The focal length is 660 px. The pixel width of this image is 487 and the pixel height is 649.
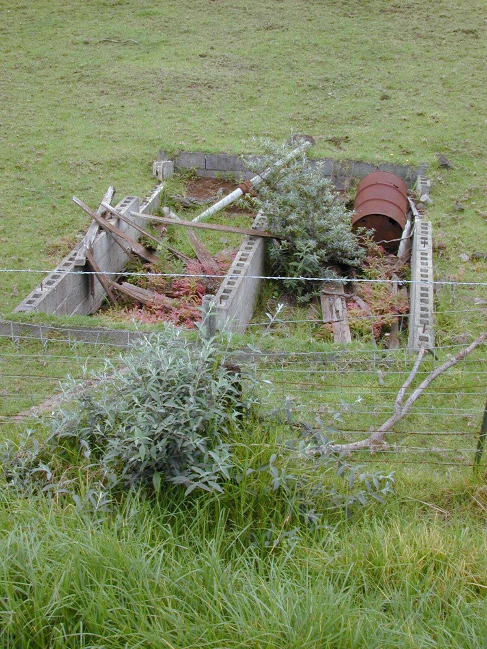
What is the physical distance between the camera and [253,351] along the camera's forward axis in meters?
4.02

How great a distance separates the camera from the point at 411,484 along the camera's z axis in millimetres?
4047

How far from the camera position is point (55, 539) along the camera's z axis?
309cm

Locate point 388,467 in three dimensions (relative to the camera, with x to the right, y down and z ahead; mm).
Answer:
(937, 929, 4250)

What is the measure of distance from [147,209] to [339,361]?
16.9 ft

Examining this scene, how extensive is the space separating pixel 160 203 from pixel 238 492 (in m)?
7.62

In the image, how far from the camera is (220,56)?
16203mm

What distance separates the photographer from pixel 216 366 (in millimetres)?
3836

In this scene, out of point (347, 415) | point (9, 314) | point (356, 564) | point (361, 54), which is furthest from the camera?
point (361, 54)

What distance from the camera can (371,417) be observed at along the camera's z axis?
5059 millimetres

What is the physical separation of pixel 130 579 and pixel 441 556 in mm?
1521

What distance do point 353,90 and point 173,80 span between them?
4.09m

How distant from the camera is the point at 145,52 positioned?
16500 mm

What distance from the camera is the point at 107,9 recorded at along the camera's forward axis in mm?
19031

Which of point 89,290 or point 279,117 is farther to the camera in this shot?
point 279,117

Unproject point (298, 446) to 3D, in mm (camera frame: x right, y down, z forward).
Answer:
(310, 693, 3727)

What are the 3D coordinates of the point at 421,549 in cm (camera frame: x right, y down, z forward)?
(88, 111, 325)

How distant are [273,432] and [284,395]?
0.72 m

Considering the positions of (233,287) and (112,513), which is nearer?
(112,513)

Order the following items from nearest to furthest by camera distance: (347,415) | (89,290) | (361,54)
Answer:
(347,415)
(89,290)
(361,54)

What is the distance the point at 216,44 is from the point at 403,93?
17.6ft

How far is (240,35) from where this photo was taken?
679 inches

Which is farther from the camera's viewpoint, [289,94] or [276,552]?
[289,94]
